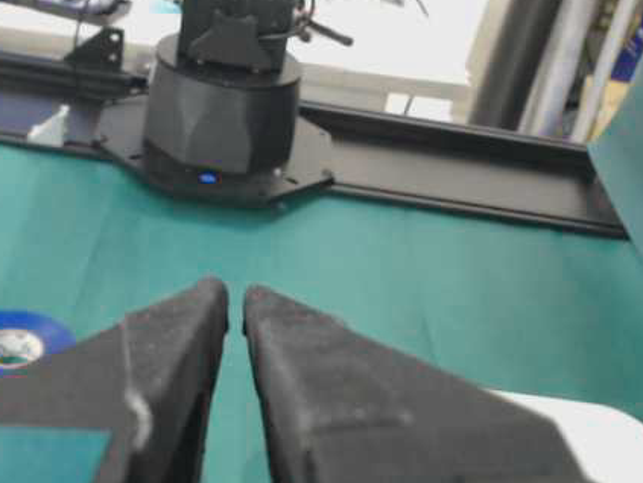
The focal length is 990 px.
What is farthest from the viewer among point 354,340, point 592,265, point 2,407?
point 592,265

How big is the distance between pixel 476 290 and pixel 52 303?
1.047 ft

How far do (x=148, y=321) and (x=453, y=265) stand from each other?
67.6cm

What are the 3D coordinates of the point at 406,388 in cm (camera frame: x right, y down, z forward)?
(0.9, 1.5, 10.2)

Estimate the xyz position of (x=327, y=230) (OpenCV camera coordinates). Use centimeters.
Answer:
(0.5, -0.9, 79.7)

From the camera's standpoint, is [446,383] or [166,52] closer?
[446,383]

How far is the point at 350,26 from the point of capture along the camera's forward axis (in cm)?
129.8

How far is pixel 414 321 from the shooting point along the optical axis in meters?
0.705

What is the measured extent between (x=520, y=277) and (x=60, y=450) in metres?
0.734

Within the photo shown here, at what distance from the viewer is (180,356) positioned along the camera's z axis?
11.6cm

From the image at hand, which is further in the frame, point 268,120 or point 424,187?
point 424,187

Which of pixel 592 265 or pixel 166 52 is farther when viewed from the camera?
pixel 592 265

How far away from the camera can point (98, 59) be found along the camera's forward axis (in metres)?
0.953

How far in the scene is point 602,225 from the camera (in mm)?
897

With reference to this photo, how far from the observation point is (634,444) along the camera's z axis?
55.5cm

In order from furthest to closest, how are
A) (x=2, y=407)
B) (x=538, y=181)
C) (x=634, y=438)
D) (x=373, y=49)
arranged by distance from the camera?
1. (x=373, y=49)
2. (x=538, y=181)
3. (x=634, y=438)
4. (x=2, y=407)

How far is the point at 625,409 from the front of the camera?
662 millimetres

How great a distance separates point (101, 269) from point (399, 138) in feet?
1.295

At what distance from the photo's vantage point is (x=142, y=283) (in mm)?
674

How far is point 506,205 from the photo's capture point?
35.25 inches

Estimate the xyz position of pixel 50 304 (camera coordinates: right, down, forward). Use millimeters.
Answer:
(-175, 41, 631)

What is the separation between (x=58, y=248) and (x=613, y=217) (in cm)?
50.6

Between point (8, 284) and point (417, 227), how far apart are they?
0.348 m
